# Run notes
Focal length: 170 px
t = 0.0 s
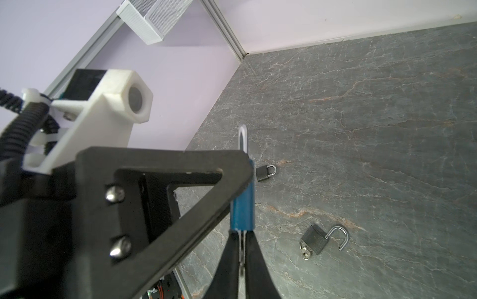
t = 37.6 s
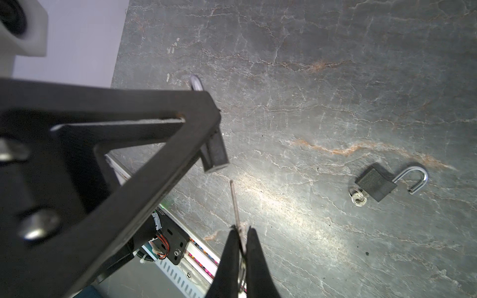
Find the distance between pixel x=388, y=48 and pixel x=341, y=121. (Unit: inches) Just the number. 3.6
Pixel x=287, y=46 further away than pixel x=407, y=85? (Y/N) Y
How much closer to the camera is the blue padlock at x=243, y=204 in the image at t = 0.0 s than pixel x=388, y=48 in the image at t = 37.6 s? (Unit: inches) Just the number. 4.4
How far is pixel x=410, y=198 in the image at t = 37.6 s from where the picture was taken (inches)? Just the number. 7.9
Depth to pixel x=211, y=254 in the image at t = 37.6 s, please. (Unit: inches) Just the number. 12.7
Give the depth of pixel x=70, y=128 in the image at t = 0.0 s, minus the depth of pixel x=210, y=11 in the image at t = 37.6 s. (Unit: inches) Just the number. -7.3
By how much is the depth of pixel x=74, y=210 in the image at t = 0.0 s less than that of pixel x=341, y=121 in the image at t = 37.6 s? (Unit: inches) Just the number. 6.1
